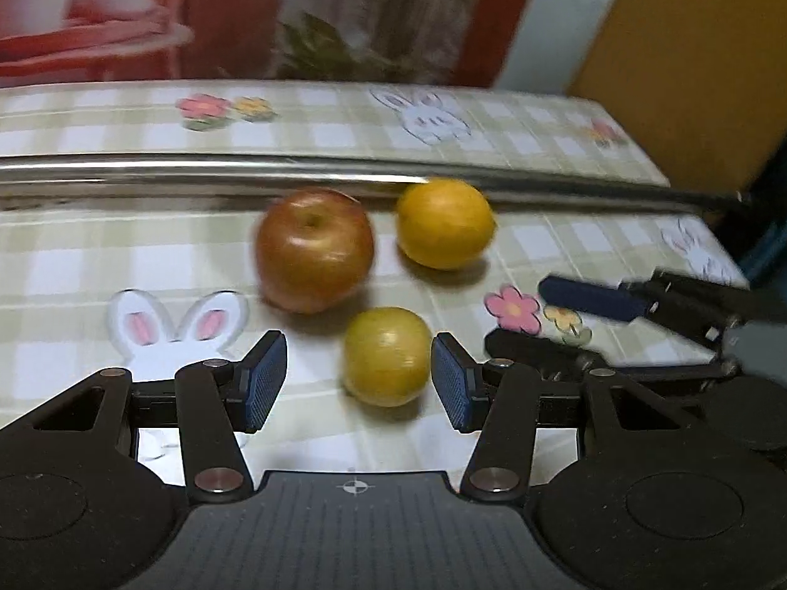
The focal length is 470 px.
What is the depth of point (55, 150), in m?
0.29
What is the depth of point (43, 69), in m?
0.46
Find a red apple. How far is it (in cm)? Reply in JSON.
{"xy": [314, 244], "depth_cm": 21.8}
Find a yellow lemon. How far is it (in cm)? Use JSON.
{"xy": [446, 224], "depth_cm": 26.5}
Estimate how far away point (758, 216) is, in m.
0.52
